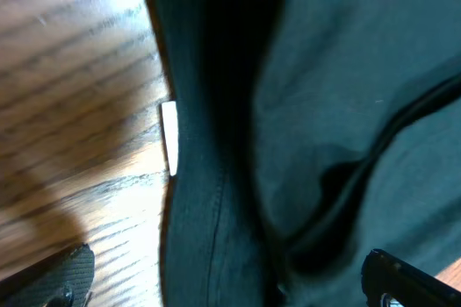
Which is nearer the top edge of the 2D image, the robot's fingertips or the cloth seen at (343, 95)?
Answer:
the cloth seen at (343, 95)
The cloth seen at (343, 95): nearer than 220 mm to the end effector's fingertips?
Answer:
yes
